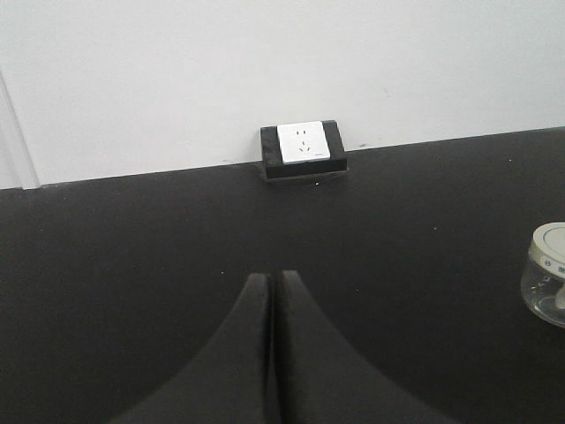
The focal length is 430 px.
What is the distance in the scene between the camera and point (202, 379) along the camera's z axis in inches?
2.69

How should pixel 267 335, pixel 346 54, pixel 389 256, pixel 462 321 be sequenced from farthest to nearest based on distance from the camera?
1. pixel 346 54
2. pixel 389 256
3. pixel 462 321
4. pixel 267 335

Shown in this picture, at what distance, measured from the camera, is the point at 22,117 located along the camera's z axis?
765mm

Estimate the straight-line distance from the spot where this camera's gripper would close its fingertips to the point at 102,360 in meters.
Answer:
0.373

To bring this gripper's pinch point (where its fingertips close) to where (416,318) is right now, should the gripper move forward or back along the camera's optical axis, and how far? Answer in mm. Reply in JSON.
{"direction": "forward", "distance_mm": 323}

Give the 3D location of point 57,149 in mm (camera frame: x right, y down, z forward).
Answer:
(-389, -77, 799)

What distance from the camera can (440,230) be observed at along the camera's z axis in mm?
584

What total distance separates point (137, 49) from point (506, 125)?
72.1 centimetres

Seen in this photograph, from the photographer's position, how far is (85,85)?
0.753 metres

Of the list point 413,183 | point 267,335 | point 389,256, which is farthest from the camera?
point 413,183

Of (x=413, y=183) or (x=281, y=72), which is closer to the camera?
(x=413, y=183)

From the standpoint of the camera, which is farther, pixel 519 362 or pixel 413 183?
pixel 413 183

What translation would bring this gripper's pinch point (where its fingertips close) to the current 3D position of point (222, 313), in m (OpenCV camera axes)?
(-0.054, 0.102, 0.354)

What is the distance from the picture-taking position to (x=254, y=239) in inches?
23.63

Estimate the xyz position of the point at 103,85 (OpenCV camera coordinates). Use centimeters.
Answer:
(-29.0, -18.5, 75.6)

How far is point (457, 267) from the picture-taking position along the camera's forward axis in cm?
51.3

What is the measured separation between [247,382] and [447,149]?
0.837 m

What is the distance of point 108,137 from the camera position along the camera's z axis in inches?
31.46

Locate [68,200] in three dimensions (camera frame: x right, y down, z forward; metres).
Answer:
(-0.350, 0.014, 0.754)

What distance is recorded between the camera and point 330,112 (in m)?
0.826

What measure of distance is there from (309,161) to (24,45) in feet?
1.663

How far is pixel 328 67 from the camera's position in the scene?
785mm

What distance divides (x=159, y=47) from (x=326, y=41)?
0.943 feet

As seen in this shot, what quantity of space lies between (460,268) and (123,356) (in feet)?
1.257

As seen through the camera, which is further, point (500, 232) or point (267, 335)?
point (500, 232)

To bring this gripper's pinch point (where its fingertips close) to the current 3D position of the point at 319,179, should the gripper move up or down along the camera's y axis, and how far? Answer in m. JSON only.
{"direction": "up", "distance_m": 0.051}

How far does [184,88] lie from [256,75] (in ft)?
0.430
